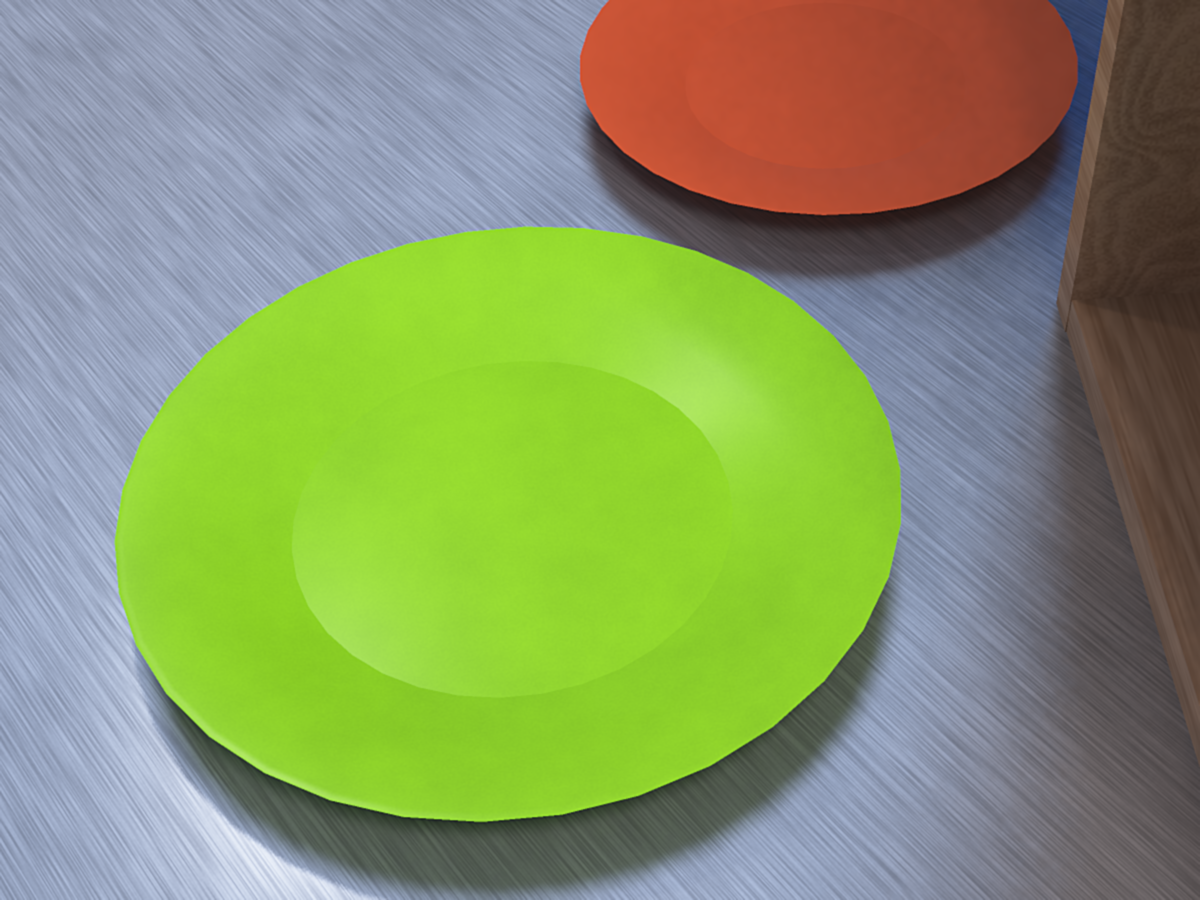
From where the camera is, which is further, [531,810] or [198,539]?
[198,539]

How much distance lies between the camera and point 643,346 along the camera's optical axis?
652 millimetres

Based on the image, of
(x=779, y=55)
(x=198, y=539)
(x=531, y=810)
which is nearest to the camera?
(x=531, y=810)

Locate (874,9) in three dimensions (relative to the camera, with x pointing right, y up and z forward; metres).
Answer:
(0.121, 0.194, 0.794)

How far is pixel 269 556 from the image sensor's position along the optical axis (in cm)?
59.7

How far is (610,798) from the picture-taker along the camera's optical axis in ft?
1.668

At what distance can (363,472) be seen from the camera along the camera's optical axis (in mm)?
623

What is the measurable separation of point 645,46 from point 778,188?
11.3 cm

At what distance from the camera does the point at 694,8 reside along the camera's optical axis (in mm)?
793

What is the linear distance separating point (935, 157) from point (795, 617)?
0.240 metres

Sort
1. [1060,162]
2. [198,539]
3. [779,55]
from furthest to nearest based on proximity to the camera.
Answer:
[779,55]
[1060,162]
[198,539]

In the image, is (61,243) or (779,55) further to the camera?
(779,55)

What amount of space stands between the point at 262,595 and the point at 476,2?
35.1 centimetres

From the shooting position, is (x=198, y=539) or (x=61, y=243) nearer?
(x=198, y=539)

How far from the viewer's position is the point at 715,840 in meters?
0.522

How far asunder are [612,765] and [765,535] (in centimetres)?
10.6

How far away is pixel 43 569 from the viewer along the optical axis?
0.607 metres

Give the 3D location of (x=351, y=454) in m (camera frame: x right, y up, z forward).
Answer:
(-0.087, -0.002, 0.629)

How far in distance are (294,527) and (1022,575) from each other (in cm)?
24.1

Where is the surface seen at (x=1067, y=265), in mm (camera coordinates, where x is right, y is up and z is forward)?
(167, 66, 646)

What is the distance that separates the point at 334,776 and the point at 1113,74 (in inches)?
12.80

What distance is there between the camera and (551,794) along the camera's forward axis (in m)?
0.512

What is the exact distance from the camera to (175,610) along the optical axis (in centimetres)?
56.9
